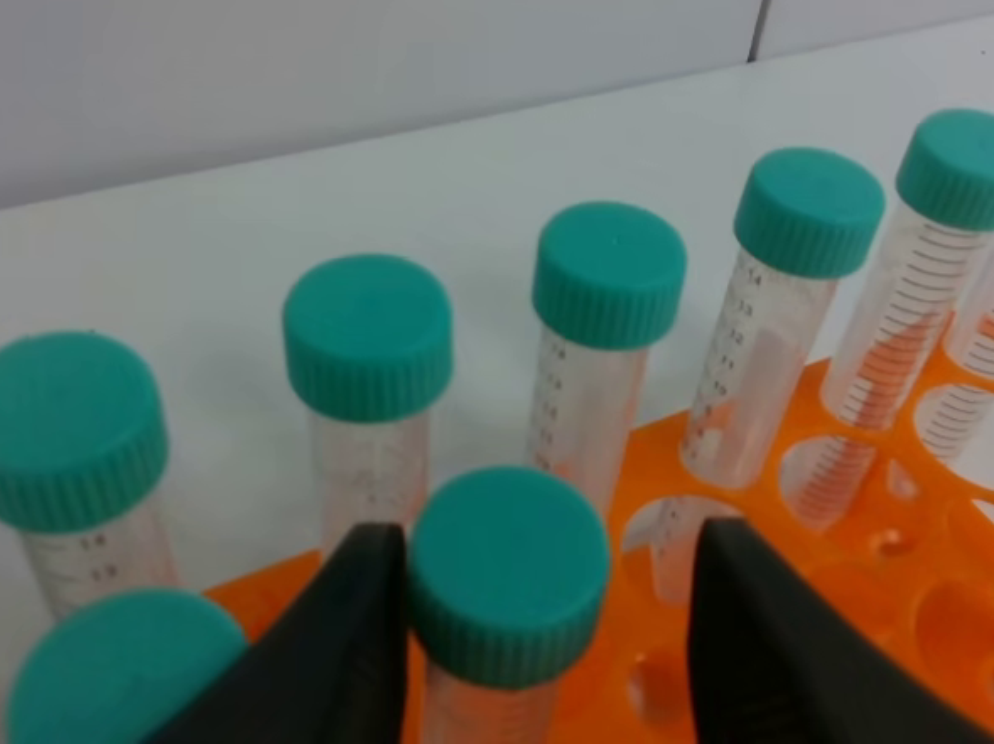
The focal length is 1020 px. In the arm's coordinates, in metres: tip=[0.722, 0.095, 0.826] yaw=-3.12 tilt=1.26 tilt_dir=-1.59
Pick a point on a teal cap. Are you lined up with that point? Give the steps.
Teal cap: at (610, 275)
Where the gripper would land, going straight down: (552, 594)
Gap right in the image ≈ 0.007 m
Gap up in the image ≈ 0.037 m
Image right, in the arm's axes = (cos(yaw), sin(yaw)) = (cos(-3.12), sin(-3.12)) = (-1.000, -0.022)
Image up, in the arm's axes = (-sin(yaw), cos(yaw)) = (0.022, -1.000)
Move = gap right · image right + gap up · image up = 0.007 · (-1.000, -0.022) + 0.037 · (0.022, -1.000) = (-0.006, -0.037) m
New position = tip + move = (0.722, 0.095) + (-0.006, -0.037) = (0.716, 0.058) m
Distance to move = √((-0.006)² + (-0.037)²) = 0.037 m
Lined up (within 0.02 m)? 0.037 ≥ 0.02, so no
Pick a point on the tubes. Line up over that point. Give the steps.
Tubes: at (588, 377)
Where the gripper would land, going straight down: (552, 594)
Gap right in the image ≈ 0.007 m
Gap up in the image ≈ 0.039 m
Image right, in the arm's axes = (cos(yaw), sin(yaw)) = (cos(-3.12), sin(-3.12)) = (-1.000, -0.022)
Image up, in the arm's axes = (-sin(yaw), cos(yaw)) = (0.022, -1.000)
Move = gap right · image right + gap up · image up = 0.007 · (-1.000, -0.022) + 0.039 · (0.022, -1.000) = (-0.006, -0.039) m
New position = tip + move = (0.722, 0.095) + (-0.006, -0.039) = (0.716, 0.056) m
Distance to move = √((-0.006)² + (-0.039)²) = 0.039 m
Lined up already (within 0.02 m)? 0.039 ≥ 0.02, so no
